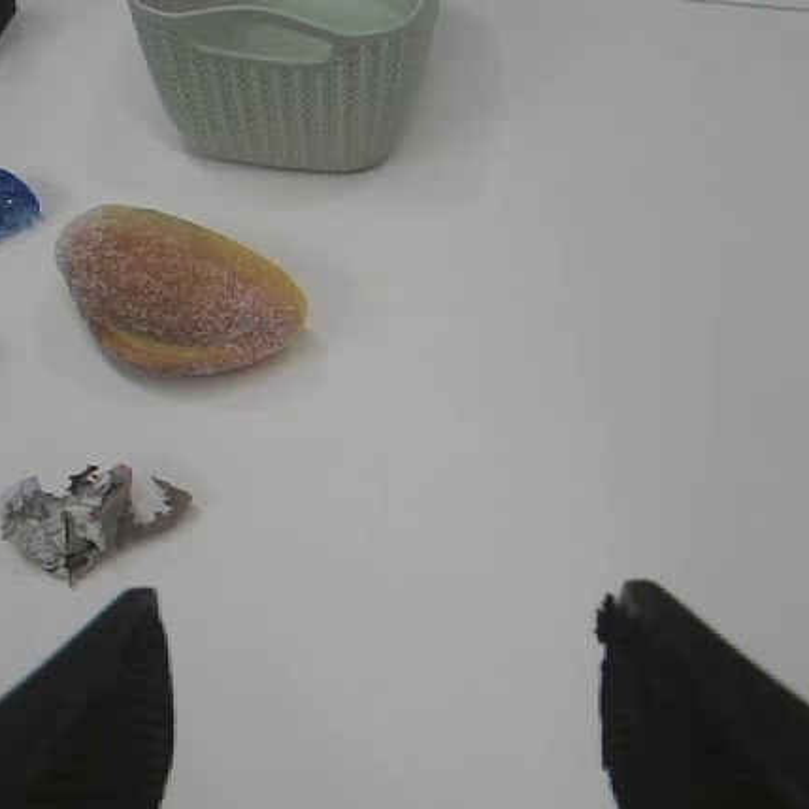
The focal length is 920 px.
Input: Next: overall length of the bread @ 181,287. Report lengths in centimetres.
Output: ~11 centimetres
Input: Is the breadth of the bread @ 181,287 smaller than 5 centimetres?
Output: Nope
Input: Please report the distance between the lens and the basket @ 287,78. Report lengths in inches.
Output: ~18 inches
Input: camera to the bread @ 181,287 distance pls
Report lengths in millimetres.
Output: ~382 millimetres
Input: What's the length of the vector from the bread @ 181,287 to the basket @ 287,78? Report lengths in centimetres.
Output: ~13 centimetres
